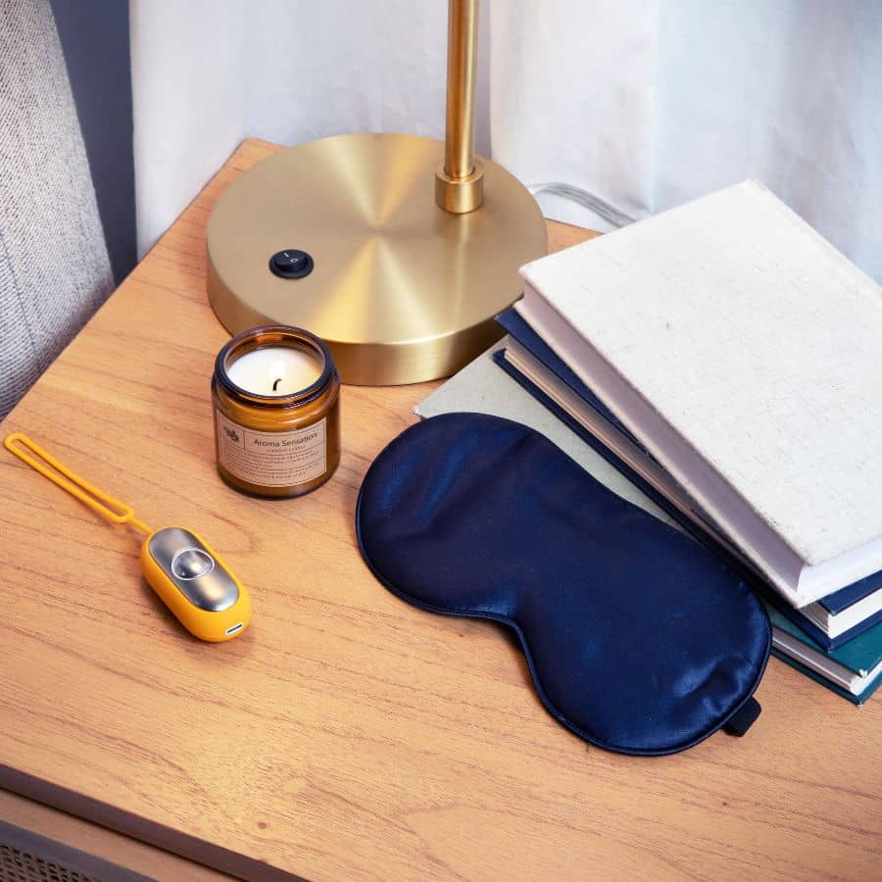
Query: Find the distance between the amber glass candle jar and the camera.
Result: 30.0 inches
Query: Find the distance between the point at <818, 11> and the camera.
Result: 35.4 inches
Query: Find the distance between the navy blue satin sleep mask and the camera.
Result: 29.6 inches
